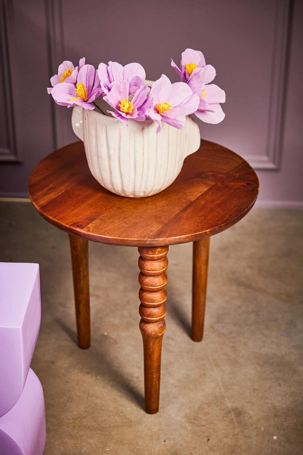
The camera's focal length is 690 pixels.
The vase handle at pixel [192, 136] is roughly 2.3 centimetres across.
The wooden side table at pixel [146, 229] has a width of 35.3 centimetres.
